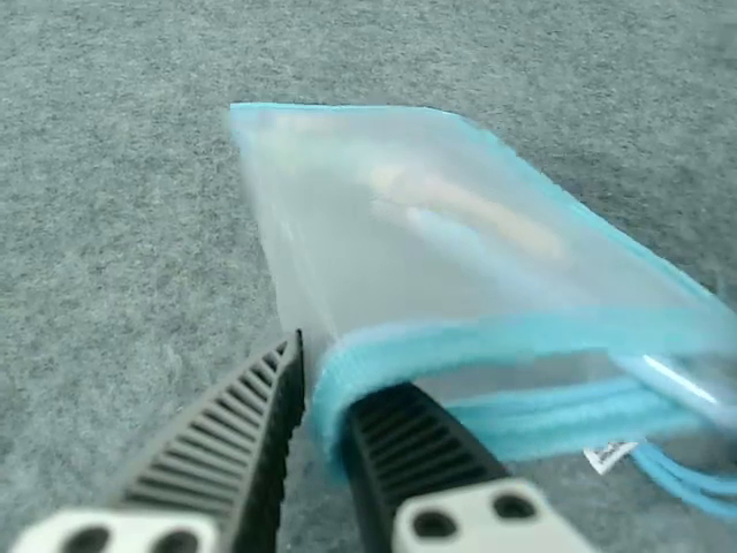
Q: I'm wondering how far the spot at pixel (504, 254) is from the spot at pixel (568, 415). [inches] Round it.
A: 3 inches
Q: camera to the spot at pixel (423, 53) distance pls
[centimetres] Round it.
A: 33 centimetres
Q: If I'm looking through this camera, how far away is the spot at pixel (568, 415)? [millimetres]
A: 150 millimetres
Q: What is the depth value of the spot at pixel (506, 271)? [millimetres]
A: 198 millimetres
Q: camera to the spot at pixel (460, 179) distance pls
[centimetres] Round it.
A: 23 centimetres
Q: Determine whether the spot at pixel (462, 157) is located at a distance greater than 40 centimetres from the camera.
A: no
